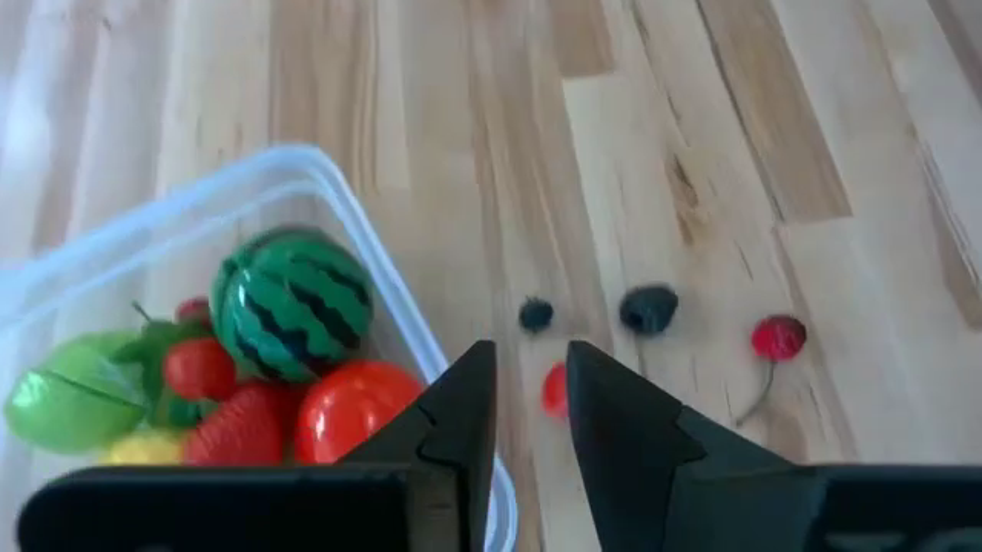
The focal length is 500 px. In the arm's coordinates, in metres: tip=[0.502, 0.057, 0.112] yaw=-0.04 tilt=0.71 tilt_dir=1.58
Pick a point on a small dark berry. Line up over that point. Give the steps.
Small dark berry: pixel (649, 304)
Where the gripper would land: (530, 416)
Error right in the image: about 0.052 m
Error up in the image: about 0.044 m
Image right, in the arm's axes = (cos(yaw), sin(yaw)) = (cos(-0.04), sin(-0.04)) = (0.999, -0.040)
Image up, in the arm's axes = (-sin(yaw), cos(yaw)) = (0.040, 0.999)
Move = error right * image right + error up * image up = 0.052 * (0.999, -0.040) + 0.044 * (0.040, 0.999) = (0.054, 0.042) m
New position = tip + move = (0.502, 0.057) + (0.054, 0.042) = (0.556, 0.099) m
Distance to move = sqrt(0.054^2 + 0.042^2) = 0.068 m
Lined up before moving (within 0.02 m)? 0.068 >= 0.02, so no
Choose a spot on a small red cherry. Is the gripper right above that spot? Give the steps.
Small red cherry: pixel (778, 336)
Where the gripper would land: (530, 416)
Error right in the image: about 0.107 m
Error up in the image: about 0.030 m
Image right, in the arm's axes = (cos(yaw), sin(yaw)) = (cos(-0.04), sin(-0.04)) = (0.999, -0.040)
Image up, in the arm's axes = (-sin(yaw), cos(yaw)) = (0.040, 0.999)
Move = error right * image right + error up * image up = 0.107 * (0.999, -0.040) + 0.030 * (0.040, 0.999) = (0.108, 0.026) m
New position = tip + move = (0.502, 0.057) + (0.108, 0.026) = (0.610, 0.083) m
Distance to move = sqrt(0.108^2 + 0.026^2) = 0.111 m
Lined up (within 0.02 m)? 0.111 >= 0.02, so no
